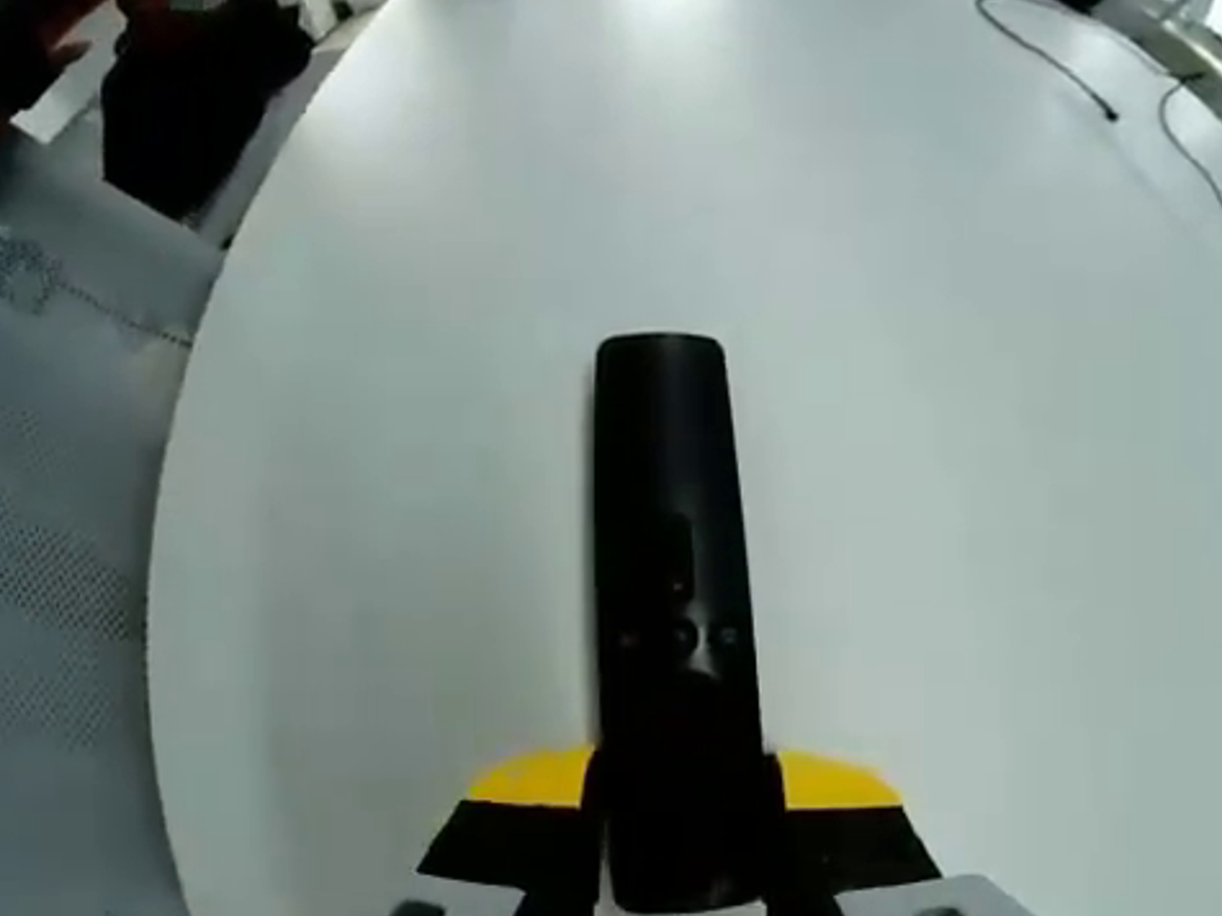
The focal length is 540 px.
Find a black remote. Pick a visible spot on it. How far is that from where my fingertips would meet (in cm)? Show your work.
Where the fingertips would meet: pixel (720, 708), depth ≈ 12.8 cm
Black remote: pixel (685, 778), depth ≈ 10.5 cm
Ahead = object depth − fingertip depth = 10.5 − 12.8 = -2.3 cm
Right of the fingertips ≈ -0.9 cm
Down from the fingertips ≈ 0.7 cm
Straight-line distance = √(ahead² + right² + down²) = √((-2.3)² + (-0.9)² + 0.7²) = 2.6 cm
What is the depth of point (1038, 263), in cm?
18.3
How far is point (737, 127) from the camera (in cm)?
21.3
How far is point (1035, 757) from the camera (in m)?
0.118
